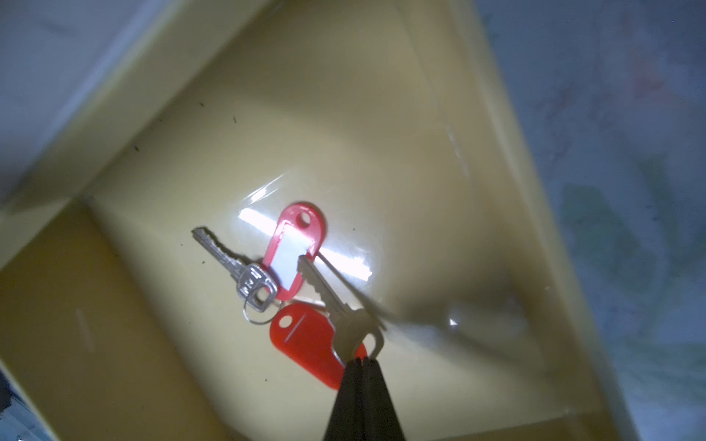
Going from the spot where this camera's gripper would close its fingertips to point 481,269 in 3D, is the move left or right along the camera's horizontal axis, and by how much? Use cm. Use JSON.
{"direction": "right", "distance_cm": 5.1}

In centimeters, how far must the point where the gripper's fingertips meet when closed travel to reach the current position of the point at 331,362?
2.8

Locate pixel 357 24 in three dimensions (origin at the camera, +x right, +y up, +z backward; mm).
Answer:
(0, 70, -91)

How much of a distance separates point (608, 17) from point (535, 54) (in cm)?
2.1

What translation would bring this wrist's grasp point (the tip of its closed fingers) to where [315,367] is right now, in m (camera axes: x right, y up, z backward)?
(-0.020, -0.013, -0.026)

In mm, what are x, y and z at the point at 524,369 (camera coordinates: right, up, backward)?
(73, -57, -107)

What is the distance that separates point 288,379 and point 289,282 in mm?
57

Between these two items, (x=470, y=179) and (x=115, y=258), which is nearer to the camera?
(x=470, y=179)

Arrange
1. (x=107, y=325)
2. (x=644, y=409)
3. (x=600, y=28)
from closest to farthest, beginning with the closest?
1. (x=600, y=28)
2. (x=644, y=409)
3. (x=107, y=325)

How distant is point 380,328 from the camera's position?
0.119 meters

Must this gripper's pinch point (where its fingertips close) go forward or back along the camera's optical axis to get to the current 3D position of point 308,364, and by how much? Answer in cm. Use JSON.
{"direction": "forward", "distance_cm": 2.6}

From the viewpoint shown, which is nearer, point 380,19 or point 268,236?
point 380,19

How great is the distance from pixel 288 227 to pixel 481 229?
0.275 feet

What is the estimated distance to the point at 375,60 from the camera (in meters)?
0.093

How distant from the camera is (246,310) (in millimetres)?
135

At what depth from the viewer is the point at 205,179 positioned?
0.121 m

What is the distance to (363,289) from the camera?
0.117 metres

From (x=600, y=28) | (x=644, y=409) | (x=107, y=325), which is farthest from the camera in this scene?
(x=107, y=325)

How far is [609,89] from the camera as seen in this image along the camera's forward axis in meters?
0.081

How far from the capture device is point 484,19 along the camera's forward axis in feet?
0.278

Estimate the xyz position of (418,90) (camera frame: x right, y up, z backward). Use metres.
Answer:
(0.023, 0.048, -0.093)

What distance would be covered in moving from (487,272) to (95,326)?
18.8 centimetres

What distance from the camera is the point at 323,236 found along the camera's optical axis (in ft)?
0.377

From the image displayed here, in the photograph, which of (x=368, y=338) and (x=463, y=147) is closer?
(x=463, y=147)

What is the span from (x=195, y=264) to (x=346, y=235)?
8.9 centimetres

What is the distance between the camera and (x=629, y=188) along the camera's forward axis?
86mm

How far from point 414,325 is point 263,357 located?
8.7 centimetres
